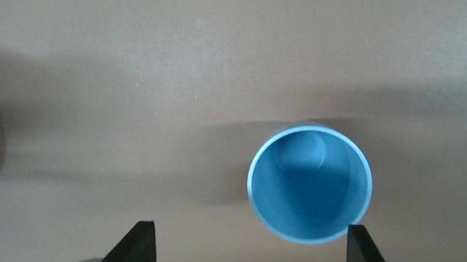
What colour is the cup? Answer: Blue
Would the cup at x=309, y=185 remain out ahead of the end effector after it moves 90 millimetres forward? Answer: Yes.
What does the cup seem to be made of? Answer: Plastic
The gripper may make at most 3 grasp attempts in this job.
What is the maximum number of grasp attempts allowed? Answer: 3 attempts
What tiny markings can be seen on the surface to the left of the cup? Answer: Small pale specks
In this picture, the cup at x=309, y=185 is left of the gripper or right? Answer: Right.
